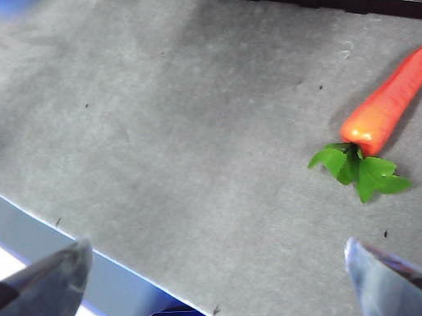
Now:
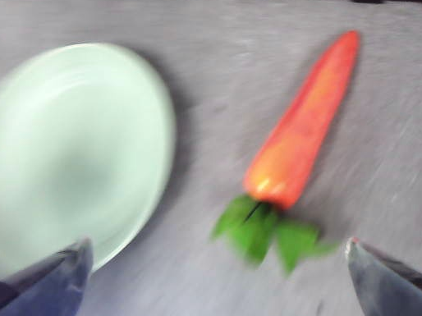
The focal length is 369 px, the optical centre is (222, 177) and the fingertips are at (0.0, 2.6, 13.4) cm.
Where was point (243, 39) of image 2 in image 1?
[344, 41]
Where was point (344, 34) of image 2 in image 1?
out of view
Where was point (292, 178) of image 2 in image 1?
[380, 130]
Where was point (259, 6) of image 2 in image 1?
[360, 19]
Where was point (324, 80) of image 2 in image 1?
[412, 68]
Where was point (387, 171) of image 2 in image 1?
out of view
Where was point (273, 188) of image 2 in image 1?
[364, 134]
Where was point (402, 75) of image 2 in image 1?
out of view
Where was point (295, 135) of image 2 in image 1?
[386, 101]
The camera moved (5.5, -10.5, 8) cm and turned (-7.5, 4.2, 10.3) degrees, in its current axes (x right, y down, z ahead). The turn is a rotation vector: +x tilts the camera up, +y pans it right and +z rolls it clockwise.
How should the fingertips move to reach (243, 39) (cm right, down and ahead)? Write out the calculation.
Match in image 1: (344, 41)
Lens distortion: small
With the camera's turn undone = (344, 41) rotated by (7.5, -4.2, -10.3) degrees = (290, -32)
Shift in y = -32 − 39 = -71 px
Pixels from centre = -32 − 177 = -209 px
Depth = (focal length × move down − pixels from centre × move ahead) / shift = (369 × (-10.5) − (-209) × 8) / (-71) = (-3874.5 − (-1672)) / (-71) = -2202.5 / (-71) = 31.0 cm
Right of the camera = (x − centre x) × depth / focal length = (243 − 222) × 31.0 / 369 = 1.8 cm
Down from the camera = (y − centre y) × depth / focal length = (39 − 177) × 31.0 / 369 = -11.6 cm
Offset = (right, down, depth) − fingertips = (1.8, -11.6, 31.0) − (0.0, 2.6, 13.4) = (1.8, -14.2, 17.6) cm
Between the fingers? no
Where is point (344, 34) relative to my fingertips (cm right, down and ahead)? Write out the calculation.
Match in image 1: out of view, so can't triangulate
Depth ≈ 27.5 cm
Right of the camera ≈ 9.0 cm
Down from the camera ≈ -10.5 cm
Offset = (right, down, depth) − fingertips = (9.0, -10.5, 27.5) − (0.0, 2.6, 13.4) = (9.0, -13.1, 14.1) cm
Between the fingers? no
